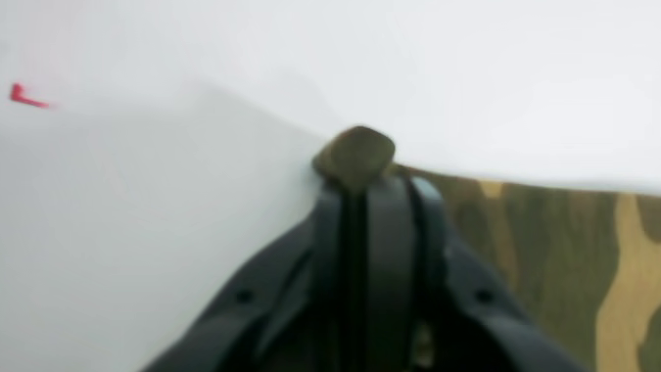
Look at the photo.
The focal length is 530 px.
<question>What depth does the camera see the spot at (235, 187) at? Measure in cm.</question>
<answer>roughly 12 cm</answer>
<question>Between the spot at (636, 174) and the spot at (167, 216), how far is it? Measure in cm.</question>
<answer>roughly 11 cm</answer>
<question>what is distance of the spot at (125, 154) to the camera
Measure in cm.</question>
<answer>roughly 12 cm</answer>
